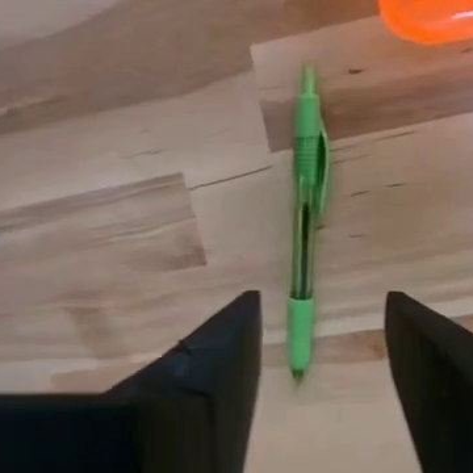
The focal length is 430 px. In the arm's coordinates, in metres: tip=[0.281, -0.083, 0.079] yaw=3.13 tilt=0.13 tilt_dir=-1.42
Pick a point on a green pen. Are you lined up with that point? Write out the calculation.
Green pen: pixel (305, 230)
Where the gripper would land: (318, 243)
Error right in the image ≈ -0.006 m
Error up in the image ≈ 0.006 m
Image right, in the arm's axes = (cos(yaw), sin(yaw)) = (cos(3.13), sin(3.13)) = (-1.000, 0.012)
Image up, in the arm's axes = (-sin(yaw), cos(yaw)) = (-0.012, -1.000)
Move = error right × image right + error up × image up = -0.006 × (-1.000, 0.012) + 0.006 × (-0.012, -1.000) = (0.006, -0.006) m
Goal = tip + move = (0.281, -0.083) + (0.006, -0.006) = (0.287, -0.089) m
Length of the move = √(0.006² + (-0.006)²) = 0.008 m
Lined up (within 0.02 m)? 0.008 < 0.02, so yes
